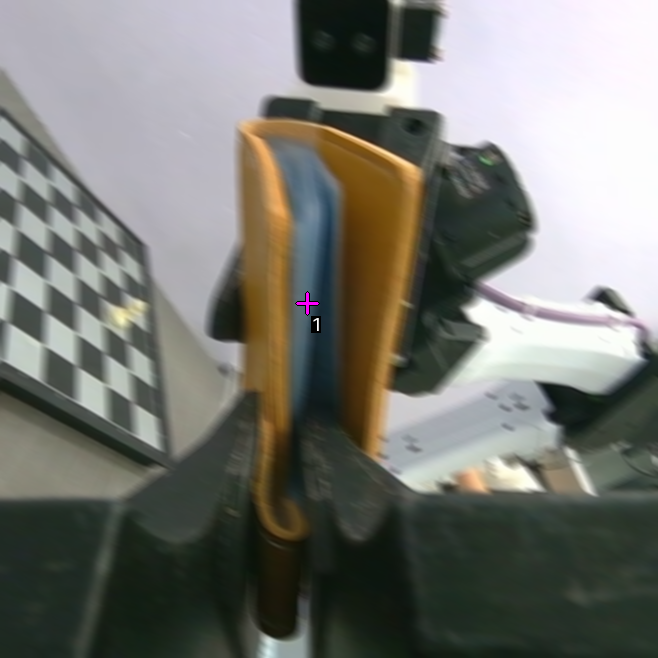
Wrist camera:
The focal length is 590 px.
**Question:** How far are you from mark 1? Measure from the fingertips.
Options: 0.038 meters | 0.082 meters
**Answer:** 0.038 meters

